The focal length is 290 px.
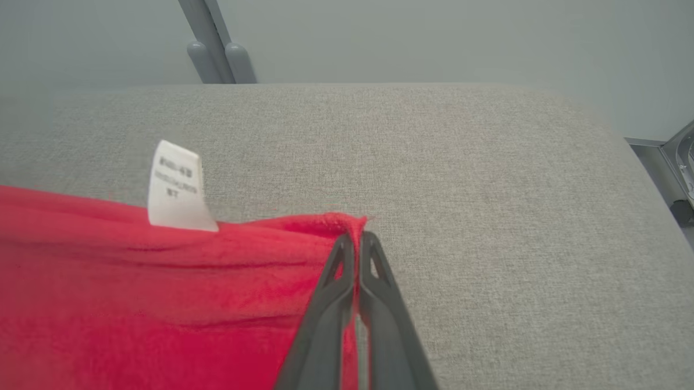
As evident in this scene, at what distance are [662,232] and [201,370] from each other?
313mm

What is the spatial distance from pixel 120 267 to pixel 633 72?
31.55 inches

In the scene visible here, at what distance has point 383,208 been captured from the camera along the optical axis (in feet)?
0.627

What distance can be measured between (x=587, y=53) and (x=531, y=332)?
1.909 ft

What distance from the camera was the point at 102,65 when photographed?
568 mm

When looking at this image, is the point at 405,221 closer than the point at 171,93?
Yes

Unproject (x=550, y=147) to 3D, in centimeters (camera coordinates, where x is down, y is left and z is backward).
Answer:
(-3.8, -16.4, -23.1)

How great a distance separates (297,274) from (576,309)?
0.161 meters

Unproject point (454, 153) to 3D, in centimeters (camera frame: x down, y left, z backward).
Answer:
(-3.2, -8.3, -22.3)

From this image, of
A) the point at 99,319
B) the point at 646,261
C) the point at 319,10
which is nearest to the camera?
the point at 99,319

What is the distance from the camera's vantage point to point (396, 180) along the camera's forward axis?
0.206 metres

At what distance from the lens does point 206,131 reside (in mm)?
238

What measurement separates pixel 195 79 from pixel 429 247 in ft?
2.012

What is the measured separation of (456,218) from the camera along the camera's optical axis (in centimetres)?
18.8

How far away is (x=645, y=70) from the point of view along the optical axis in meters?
0.513

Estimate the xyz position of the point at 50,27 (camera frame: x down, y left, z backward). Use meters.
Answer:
(-0.298, 0.525, -0.503)

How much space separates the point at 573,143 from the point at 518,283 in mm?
148

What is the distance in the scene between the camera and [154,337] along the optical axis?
5.68 inches

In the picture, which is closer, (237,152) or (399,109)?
(237,152)

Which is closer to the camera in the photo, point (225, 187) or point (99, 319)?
point (99, 319)

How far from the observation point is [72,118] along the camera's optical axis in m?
0.253

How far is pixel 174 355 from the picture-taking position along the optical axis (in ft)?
0.462

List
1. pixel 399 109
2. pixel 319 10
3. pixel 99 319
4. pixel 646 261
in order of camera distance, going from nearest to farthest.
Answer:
1. pixel 99 319
2. pixel 646 261
3. pixel 399 109
4. pixel 319 10
